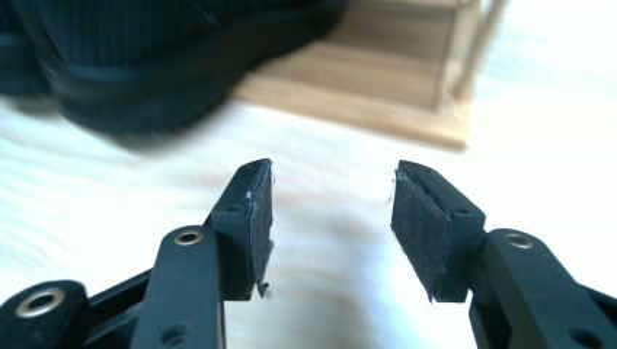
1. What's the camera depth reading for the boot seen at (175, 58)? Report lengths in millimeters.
approximately 168 mm
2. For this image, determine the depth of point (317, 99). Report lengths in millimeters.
approximately 207 mm
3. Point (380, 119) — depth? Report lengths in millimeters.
approximately 191 mm
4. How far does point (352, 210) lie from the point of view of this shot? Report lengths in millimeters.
approximately 162 mm
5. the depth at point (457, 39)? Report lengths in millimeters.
approximately 244 mm
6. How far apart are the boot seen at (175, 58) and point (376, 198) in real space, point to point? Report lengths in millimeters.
approximately 130 mm
